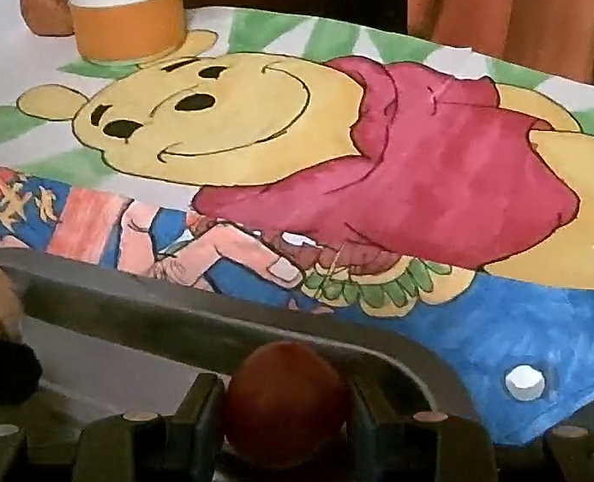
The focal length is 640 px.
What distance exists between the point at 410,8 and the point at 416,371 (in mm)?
527

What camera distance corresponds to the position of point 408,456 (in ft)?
0.344

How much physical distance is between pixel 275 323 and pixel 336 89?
19.8 centimetres

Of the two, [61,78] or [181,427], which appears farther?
[61,78]

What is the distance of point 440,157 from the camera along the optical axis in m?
0.299

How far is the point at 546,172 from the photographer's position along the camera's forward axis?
0.940 feet

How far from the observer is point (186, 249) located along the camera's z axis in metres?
0.220

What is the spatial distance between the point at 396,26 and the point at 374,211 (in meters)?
0.428

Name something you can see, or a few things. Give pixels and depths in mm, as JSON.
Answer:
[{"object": "small red fruit", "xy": [287, 401], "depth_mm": 137}]

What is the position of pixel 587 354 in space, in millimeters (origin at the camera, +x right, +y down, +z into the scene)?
(79, 31, 160)

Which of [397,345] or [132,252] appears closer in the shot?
[397,345]

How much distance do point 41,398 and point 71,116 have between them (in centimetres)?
21.2

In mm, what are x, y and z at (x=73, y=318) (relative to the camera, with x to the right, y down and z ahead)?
(-74, 26, 202)

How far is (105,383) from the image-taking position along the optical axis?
0.597ft

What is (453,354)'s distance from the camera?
0.559 ft

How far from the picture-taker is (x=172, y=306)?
0.631 feet

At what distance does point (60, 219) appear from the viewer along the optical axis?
0.244 meters
